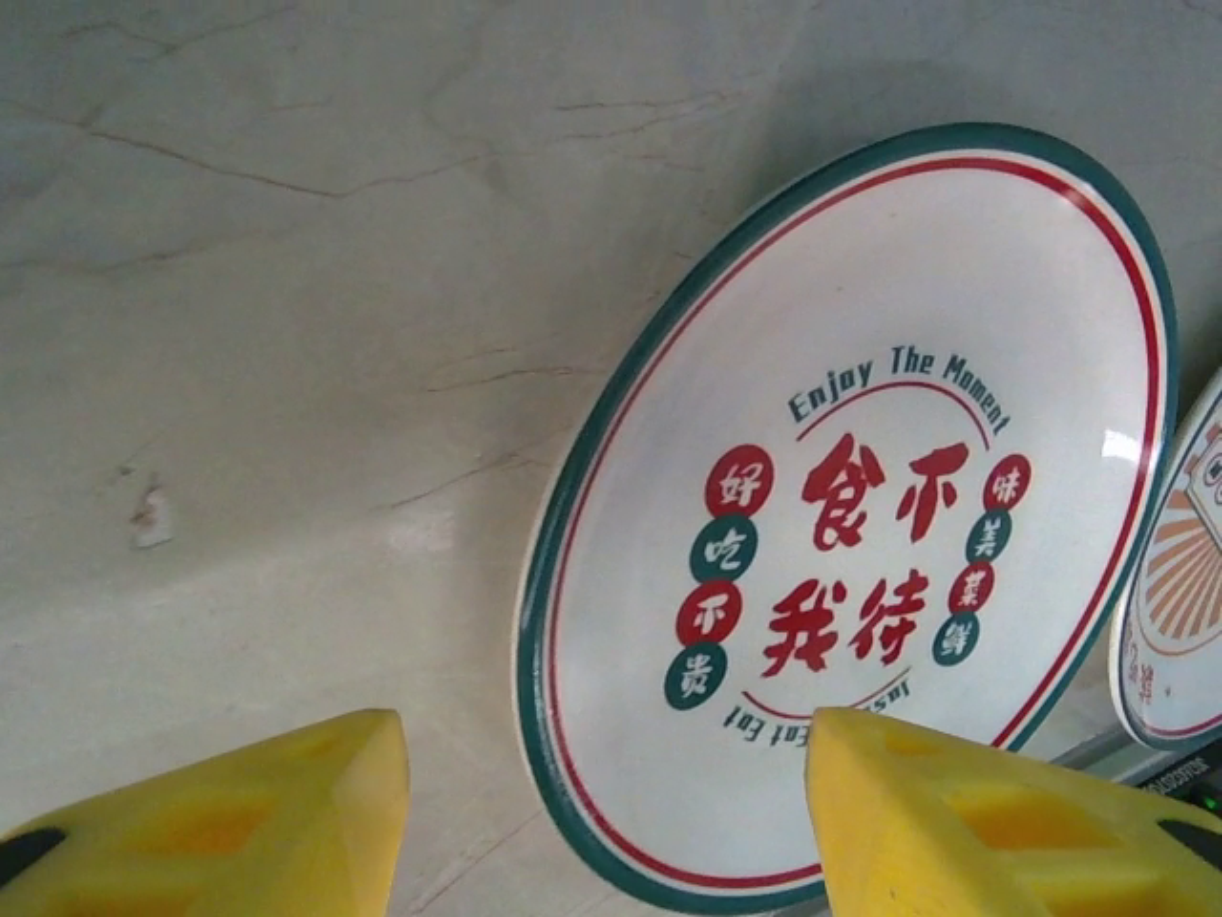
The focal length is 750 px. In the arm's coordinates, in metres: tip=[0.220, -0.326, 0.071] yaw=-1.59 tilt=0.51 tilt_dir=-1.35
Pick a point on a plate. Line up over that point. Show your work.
Plate: at (854, 482)
Where the gripper would land: (470, 575)
Error right in the picture: about 0.087 m
Error up in the picture: about 0.004 m
Picture right, in the arm's axes = (cos(yaw), sin(yaw)) = (cos(-1.59), sin(-1.59)) = (-0.019, -1.000)
Picture up, in the arm's axes = (-sin(yaw), cos(yaw)) = (1.000, -0.019)
Move = error right * picture right + error up * picture up = 0.087 * (-0.019, -1.000) + 0.004 * (1.000, -0.019) = (0.002, -0.087) m
Target = tip + move = (0.220, -0.326) + (0.002, -0.087) = (0.222, -0.413) m
Distance to move = sqrt(0.002^2 + (-0.087)^2) = 0.087 m
Lined up before the move (within 0.02 m)? 0.087 >= 0.02, so no
